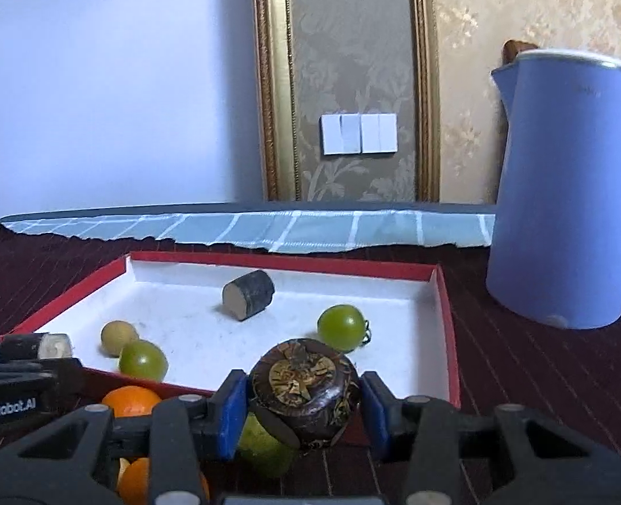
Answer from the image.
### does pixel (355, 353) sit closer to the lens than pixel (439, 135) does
yep

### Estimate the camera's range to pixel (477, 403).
The z-distance from the camera to pixel (477, 403) is 9.6 inches.

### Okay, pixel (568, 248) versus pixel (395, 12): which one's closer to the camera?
Between pixel (568, 248) and pixel (395, 12), the one closer to the camera is pixel (568, 248).

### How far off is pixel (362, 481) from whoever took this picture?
Measured from the camera, pixel (362, 481) is 7.7 inches away.

